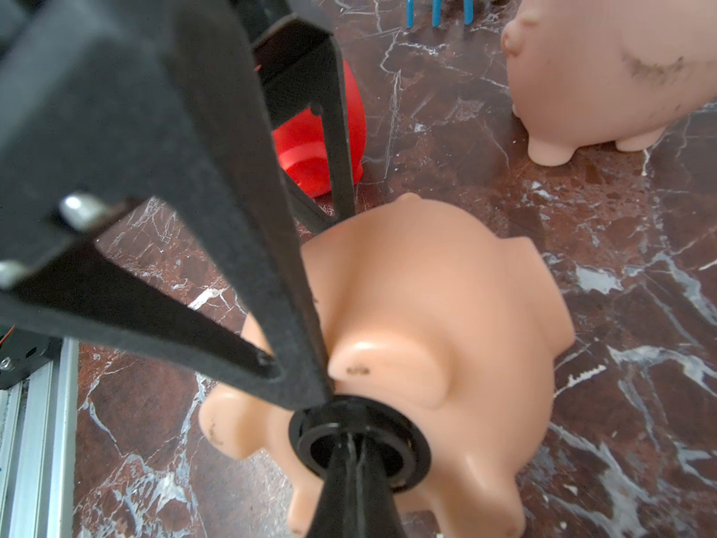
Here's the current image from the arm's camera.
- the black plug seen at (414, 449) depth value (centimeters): 8
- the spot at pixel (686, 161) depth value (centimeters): 19
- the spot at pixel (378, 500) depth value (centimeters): 7
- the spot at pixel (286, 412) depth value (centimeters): 9
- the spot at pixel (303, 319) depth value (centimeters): 6
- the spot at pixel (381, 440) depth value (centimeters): 8
